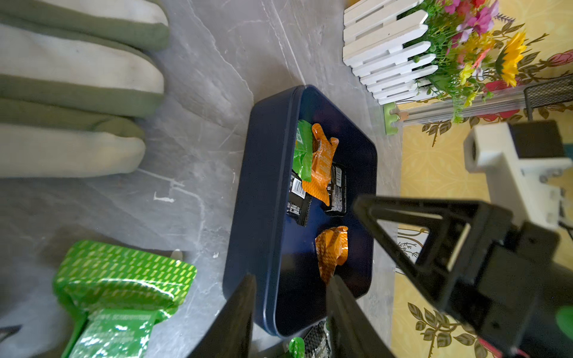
Q1. Q: lateral offset of the navy storage box at (x=271, y=245) from the end effector's fingertips. I need it in meters.
A1. 0.012 meters to the left

Q2. What is the distance between the camera and the orange packet at (x=323, y=155)?
1. 0.256 meters 2. 0.503 meters
A2. 1

Q3. Is the green packet at (x=303, y=144) right of the gripper or left of it?
1. left 2. right
A3. 2

